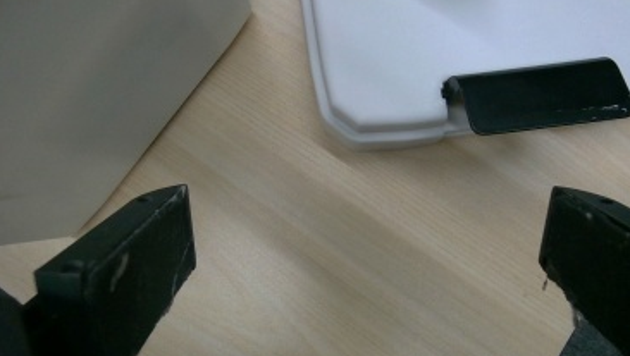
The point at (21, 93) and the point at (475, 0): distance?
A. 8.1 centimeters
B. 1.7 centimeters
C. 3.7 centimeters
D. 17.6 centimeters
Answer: D
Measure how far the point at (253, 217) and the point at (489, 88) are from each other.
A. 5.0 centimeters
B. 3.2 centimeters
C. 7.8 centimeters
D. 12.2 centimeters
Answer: D
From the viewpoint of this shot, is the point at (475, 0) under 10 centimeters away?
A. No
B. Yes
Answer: A
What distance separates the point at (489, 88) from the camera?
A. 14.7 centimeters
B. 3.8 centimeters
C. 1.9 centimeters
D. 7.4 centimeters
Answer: A
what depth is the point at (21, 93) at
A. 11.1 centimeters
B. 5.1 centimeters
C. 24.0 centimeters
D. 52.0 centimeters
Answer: A
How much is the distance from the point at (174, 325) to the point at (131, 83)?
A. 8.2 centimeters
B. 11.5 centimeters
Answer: B
